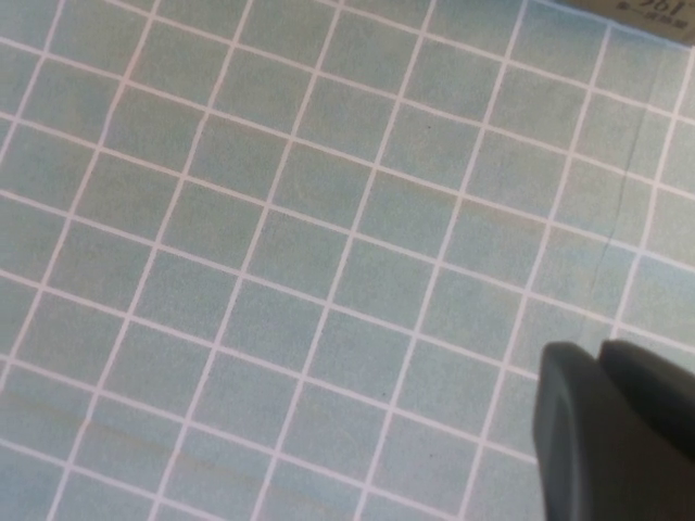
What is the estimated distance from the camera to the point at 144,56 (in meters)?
0.37

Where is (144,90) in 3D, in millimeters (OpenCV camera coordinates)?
(-110, -102, 367)

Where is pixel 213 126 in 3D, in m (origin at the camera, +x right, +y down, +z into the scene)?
(-0.072, -0.082, 0.364)

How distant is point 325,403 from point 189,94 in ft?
0.61

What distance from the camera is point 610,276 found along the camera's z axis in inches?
13.87

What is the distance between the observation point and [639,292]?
35.1 centimetres

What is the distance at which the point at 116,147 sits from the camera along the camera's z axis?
0.36 metres

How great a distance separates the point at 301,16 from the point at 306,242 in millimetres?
130

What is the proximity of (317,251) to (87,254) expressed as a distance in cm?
12.3

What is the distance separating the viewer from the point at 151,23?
372 mm

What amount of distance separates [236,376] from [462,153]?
0.17 metres

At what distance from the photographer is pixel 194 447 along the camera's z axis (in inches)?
13.34

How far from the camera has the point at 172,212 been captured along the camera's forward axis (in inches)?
14.06

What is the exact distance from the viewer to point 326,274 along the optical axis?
0.35 meters

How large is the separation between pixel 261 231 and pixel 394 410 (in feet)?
0.39

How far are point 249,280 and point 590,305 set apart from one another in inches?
7.14

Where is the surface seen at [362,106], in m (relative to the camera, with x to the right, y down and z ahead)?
(0.010, -0.093, 0.366)

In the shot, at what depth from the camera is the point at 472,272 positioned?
1.157 feet
